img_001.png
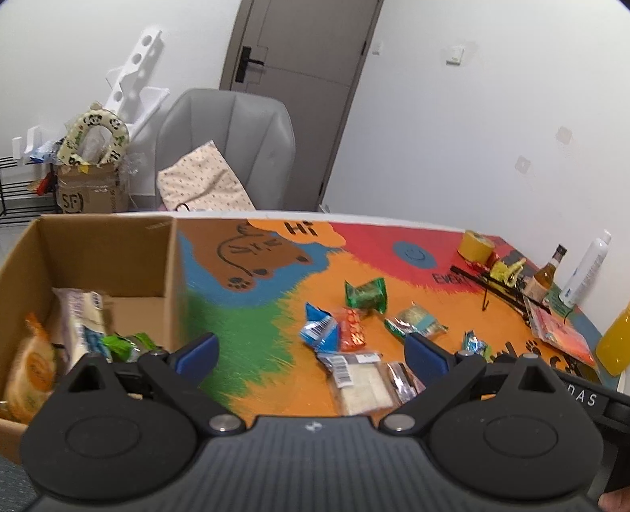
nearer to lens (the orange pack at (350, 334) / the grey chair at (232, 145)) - The orange pack
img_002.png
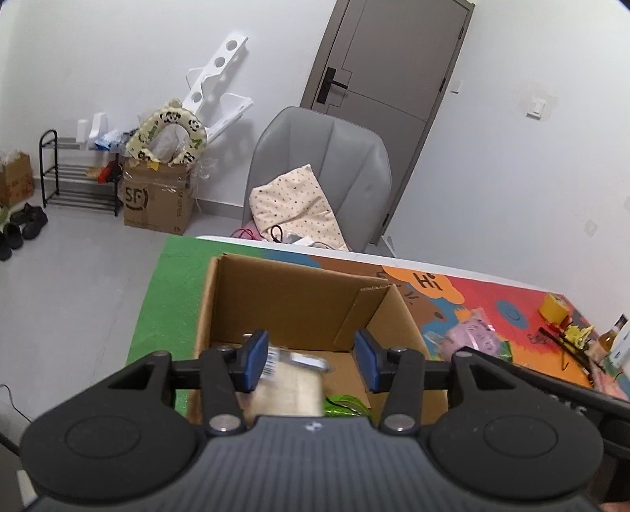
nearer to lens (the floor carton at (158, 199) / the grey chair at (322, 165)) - The grey chair
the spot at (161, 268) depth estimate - 0.333 metres
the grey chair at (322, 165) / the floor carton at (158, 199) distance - 0.982 metres
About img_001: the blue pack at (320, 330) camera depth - 0.294 metres
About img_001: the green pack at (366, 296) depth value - 0.357 metres
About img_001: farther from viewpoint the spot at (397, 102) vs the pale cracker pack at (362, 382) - The spot at (397, 102)
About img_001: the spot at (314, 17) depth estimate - 1.424 metres
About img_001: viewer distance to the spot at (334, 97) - 1.810 metres
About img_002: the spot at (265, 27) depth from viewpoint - 1.317 metres
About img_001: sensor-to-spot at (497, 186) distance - 0.931 metres
